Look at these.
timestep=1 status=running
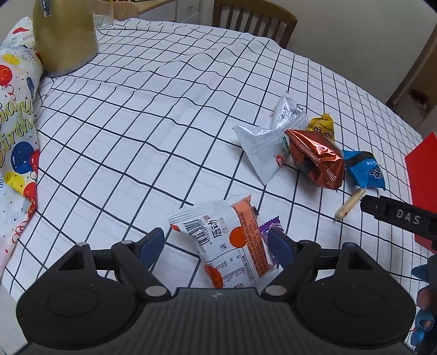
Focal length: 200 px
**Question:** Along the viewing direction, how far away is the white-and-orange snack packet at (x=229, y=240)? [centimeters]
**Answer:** 15.6

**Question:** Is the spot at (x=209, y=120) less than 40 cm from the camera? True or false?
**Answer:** True.

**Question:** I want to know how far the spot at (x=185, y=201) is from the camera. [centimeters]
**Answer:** 20.8

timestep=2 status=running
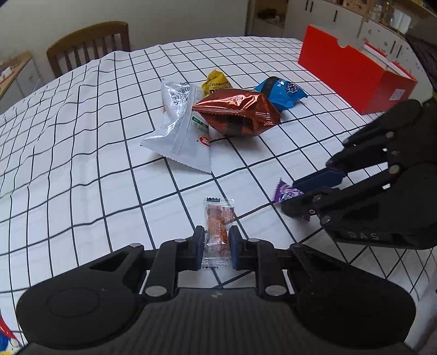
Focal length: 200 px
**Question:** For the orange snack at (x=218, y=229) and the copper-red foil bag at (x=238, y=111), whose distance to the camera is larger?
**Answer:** copper-red foil bag

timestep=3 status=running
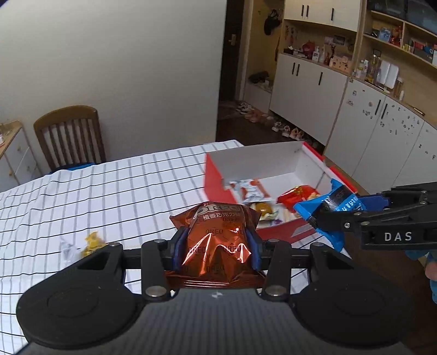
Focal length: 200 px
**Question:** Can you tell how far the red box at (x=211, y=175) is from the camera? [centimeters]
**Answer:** 40.3

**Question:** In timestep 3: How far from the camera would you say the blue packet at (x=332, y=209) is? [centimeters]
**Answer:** 15.8

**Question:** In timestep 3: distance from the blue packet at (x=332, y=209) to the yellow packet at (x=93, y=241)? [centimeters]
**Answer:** 36.4

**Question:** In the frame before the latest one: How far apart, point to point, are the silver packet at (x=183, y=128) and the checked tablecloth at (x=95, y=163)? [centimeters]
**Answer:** 10.9

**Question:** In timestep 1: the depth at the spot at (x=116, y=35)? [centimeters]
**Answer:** 38.3

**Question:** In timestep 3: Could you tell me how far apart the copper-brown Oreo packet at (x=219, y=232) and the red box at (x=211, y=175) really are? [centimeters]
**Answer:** 28.7

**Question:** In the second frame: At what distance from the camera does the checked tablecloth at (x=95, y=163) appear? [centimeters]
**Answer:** 20.2

